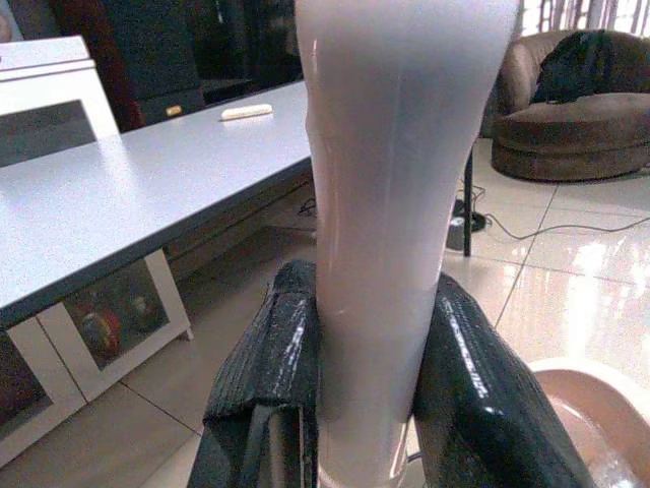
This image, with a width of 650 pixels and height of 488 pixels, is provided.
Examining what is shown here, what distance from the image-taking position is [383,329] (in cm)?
6.9

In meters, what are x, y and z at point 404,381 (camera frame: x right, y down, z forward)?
(0.014, 0.026, 0.078)

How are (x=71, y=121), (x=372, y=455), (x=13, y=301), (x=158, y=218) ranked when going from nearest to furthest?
(x=372, y=455)
(x=13, y=301)
(x=158, y=218)
(x=71, y=121)

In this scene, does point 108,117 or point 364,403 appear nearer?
point 364,403

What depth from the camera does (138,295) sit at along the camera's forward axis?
1185 millimetres

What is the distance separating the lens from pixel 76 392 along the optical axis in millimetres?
1051

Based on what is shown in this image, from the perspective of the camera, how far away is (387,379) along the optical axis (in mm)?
75

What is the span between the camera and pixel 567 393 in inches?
19.84

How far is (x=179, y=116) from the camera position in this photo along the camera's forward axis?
1.211 m

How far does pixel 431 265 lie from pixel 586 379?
0.524m

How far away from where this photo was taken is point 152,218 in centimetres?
47.5

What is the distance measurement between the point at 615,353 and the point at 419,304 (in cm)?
117.3

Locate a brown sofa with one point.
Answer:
(570, 111)

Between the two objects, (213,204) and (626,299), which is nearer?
(213,204)

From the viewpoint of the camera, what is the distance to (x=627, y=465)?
0.461 m

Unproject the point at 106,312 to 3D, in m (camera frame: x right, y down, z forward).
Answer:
(-0.606, 0.184, 1.121)

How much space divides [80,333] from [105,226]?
0.748m
